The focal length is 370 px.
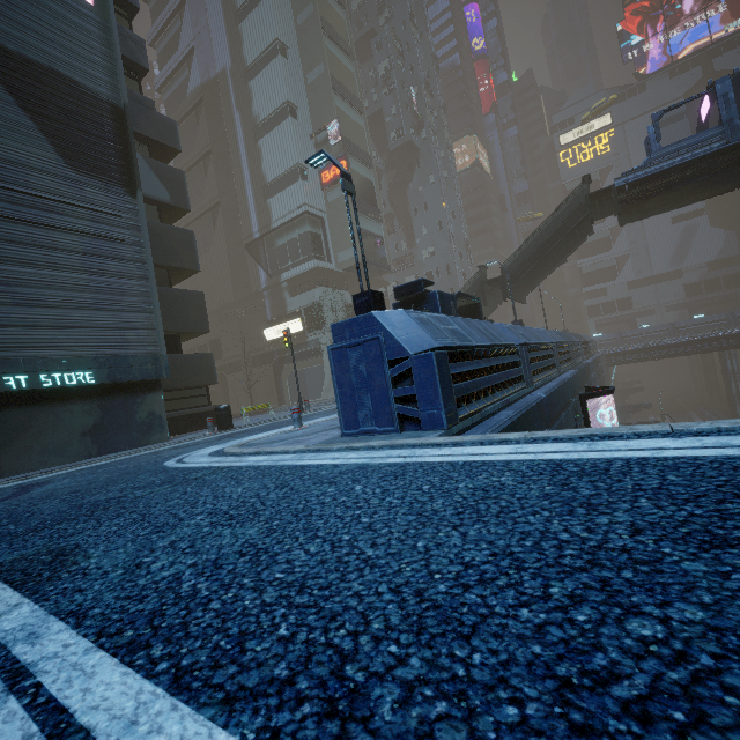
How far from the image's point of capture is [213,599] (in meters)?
1.73

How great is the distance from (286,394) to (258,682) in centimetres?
3678

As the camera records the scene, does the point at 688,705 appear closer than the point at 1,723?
Yes

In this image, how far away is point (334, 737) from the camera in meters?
0.94

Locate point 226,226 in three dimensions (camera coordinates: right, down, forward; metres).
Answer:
(-15.70, -15.70, 40.34)

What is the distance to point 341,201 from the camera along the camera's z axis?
115ft

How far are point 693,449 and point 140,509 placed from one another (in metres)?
4.88

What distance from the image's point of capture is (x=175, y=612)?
5.50 ft

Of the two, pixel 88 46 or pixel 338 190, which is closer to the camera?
pixel 88 46

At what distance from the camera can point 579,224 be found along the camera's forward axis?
22031 millimetres

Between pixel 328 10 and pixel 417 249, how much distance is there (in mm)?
25973

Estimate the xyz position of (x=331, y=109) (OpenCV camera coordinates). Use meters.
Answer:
(-3.67, -24.73, 35.09)

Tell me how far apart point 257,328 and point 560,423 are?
3344 centimetres

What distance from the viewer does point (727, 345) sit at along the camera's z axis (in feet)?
120

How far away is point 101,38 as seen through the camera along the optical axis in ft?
42.1

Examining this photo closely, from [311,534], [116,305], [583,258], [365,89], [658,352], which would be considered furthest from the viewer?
[583,258]

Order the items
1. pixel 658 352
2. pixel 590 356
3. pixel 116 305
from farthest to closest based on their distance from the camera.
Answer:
pixel 658 352 → pixel 590 356 → pixel 116 305

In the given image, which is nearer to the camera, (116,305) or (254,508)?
(254,508)

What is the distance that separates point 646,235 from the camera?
71.2m

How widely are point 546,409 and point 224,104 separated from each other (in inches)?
1811

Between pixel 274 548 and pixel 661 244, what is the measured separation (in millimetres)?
91246

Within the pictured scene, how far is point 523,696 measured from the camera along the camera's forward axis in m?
0.97

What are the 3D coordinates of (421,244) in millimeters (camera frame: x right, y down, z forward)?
(6905, -16837, 49656)
